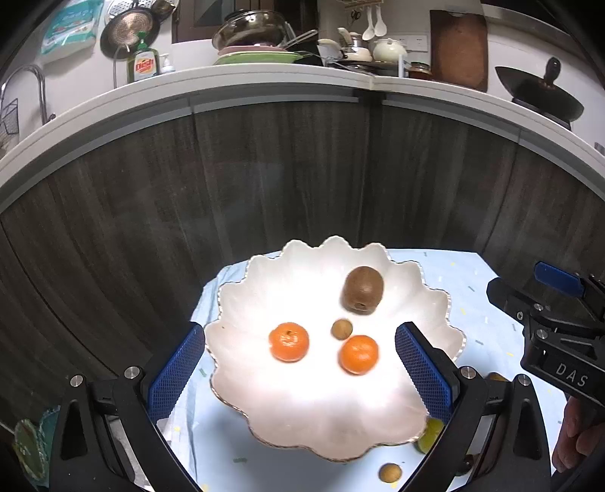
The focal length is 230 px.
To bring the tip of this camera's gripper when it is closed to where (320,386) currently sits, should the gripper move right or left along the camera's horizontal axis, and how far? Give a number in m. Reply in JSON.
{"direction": "right", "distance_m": 0.024}

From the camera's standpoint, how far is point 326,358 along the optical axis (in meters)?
0.26

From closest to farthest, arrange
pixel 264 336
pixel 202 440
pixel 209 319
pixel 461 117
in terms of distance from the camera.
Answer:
pixel 202 440
pixel 264 336
pixel 209 319
pixel 461 117

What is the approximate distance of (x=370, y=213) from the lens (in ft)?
2.19

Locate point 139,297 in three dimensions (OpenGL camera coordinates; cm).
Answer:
(-31.2, -7.7, -37.3)

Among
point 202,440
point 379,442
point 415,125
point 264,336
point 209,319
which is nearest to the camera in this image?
point 379,442

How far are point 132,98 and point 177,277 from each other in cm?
33.6

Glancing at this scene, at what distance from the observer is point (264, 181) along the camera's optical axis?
437mm

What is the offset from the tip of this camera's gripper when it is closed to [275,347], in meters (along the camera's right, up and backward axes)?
(-0.026, -0.064, -0.110)

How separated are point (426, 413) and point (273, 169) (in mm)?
455

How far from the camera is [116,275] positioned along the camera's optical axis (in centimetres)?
32.2

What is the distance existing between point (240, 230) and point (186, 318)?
0.771 feet

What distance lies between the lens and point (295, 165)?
18.22 inches

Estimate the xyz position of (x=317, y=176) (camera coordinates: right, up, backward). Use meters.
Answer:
(0.041, 0.188, -0.516)

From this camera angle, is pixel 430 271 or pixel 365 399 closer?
pixel 365 399

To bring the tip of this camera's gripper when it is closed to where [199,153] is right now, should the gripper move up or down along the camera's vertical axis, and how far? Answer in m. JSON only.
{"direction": "up", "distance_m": 0.205}

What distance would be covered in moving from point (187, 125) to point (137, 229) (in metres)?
0.19

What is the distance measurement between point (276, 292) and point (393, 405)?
0.21 m

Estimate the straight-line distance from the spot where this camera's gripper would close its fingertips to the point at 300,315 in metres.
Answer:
0.19

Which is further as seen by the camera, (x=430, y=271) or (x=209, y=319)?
(x=430, y=271)

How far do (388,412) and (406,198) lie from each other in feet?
1.66

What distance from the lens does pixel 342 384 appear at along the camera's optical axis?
9.09 inches

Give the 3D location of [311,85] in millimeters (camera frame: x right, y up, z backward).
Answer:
(24, 343, -371)

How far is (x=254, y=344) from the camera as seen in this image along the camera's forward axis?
26.3 cm

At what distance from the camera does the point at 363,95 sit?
466mm

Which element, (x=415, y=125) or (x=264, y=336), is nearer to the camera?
(x=264, y=336)

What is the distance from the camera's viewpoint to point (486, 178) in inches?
13.64
